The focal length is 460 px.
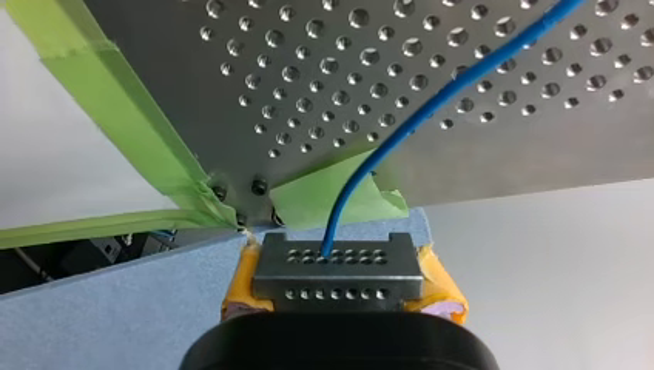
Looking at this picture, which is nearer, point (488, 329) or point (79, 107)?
point (79, 107)

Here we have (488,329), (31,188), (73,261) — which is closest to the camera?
(31,188)

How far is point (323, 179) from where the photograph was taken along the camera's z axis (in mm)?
284

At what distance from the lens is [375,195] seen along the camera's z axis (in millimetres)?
270

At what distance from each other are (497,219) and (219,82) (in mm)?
579

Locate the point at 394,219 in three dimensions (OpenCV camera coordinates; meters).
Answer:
(0.046, 0.015, 0.328)

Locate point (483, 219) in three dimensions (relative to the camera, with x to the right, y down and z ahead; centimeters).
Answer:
(24.0, 3.4, 72.4)

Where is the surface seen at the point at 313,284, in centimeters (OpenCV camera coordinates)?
(-0.4, 2.0, 10.8)

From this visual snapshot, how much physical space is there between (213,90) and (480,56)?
13.4cm

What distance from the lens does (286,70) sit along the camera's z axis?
0.232m

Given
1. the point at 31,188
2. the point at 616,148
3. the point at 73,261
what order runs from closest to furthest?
the point at 616,148, the point at 31,188, the point at 73,261

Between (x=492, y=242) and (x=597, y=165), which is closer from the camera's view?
(x=597, y=165)

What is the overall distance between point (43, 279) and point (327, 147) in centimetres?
71.8

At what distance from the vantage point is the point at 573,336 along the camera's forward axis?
0.646 meters

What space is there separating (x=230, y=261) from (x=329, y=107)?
158 mm

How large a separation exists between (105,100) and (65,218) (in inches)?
5.80

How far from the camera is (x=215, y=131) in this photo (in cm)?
26.7

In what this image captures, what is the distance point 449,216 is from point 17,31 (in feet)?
2.085

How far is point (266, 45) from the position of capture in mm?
220

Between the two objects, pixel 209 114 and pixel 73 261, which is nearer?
pixel 209 114

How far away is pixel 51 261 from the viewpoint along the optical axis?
30.33 inches

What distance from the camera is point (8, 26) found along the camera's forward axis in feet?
0.729

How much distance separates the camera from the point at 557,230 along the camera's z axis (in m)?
0.681
